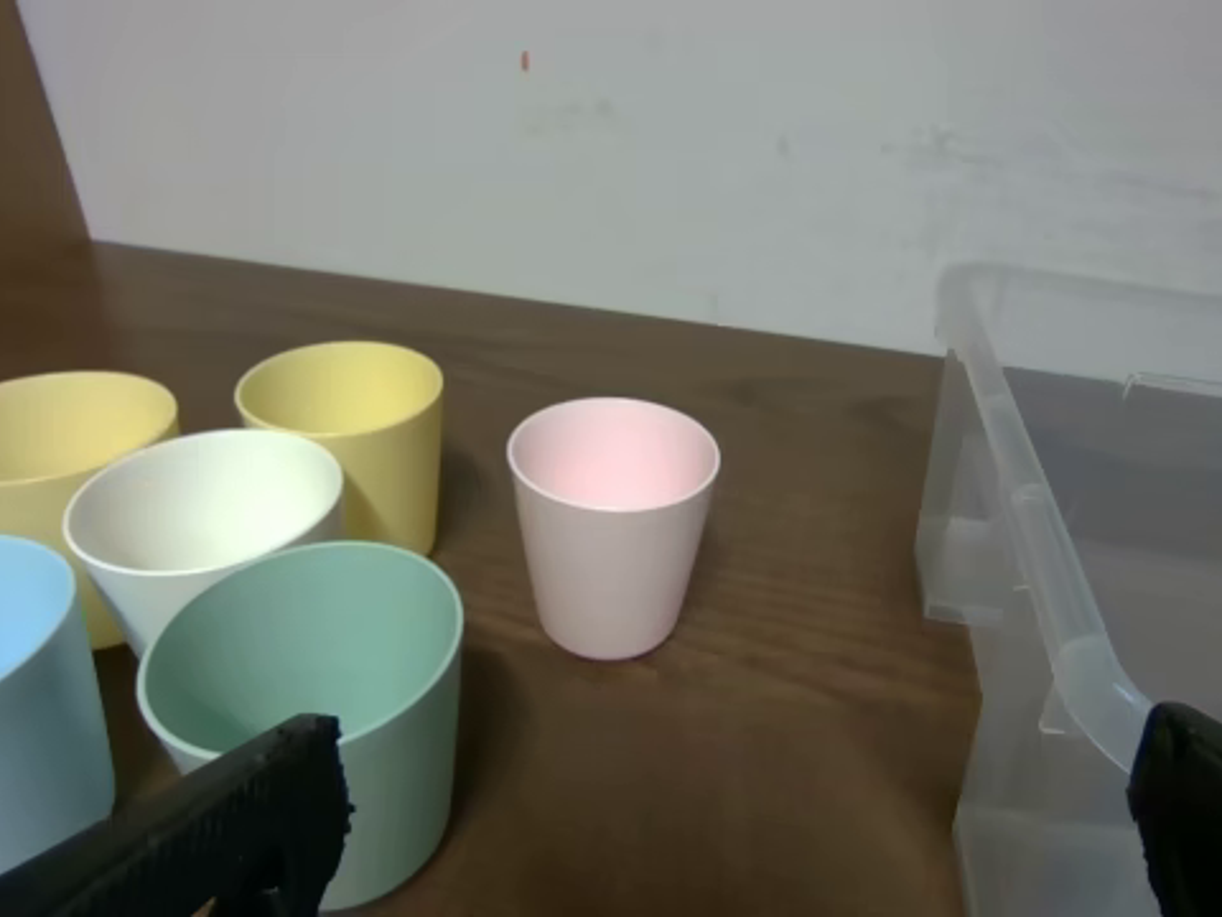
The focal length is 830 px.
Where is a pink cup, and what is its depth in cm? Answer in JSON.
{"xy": [612, 459], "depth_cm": 34.3}
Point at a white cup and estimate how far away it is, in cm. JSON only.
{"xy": [217, 497], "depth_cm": 29.2}
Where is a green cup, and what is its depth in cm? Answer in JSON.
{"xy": [324, 632], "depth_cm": 25.5}
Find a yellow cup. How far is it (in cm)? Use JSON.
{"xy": [8, 447], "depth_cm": 30.3}
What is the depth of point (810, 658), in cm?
34.4
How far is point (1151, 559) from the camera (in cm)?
42.0
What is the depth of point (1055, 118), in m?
0.520
